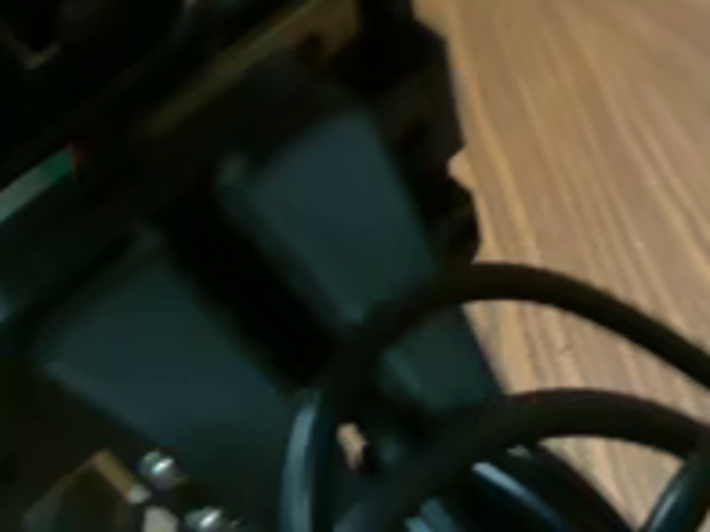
1. Distance of pixel column 422, row 298 from camera < 25 centimeters?
1) No 2) Yes
2)
2. What depth would a depth sensor at the camera report for pixel column 639, row 132?
1) 33 centimeters 2) 23 centimeters 3) 48 centimeters
3)
3. Say which is nearer to the lens: pixel column 566, row 121 or pixel column 284, row 150.
1) pixel column 284, row 150 2) pixel column 566, row 121
1)
4. Let me check the distance from pixel column 422, row 298 to pixel column 95, row 193.
1) 2 centimeters 2) 4 centimeters 3) 3 centimeters
2)
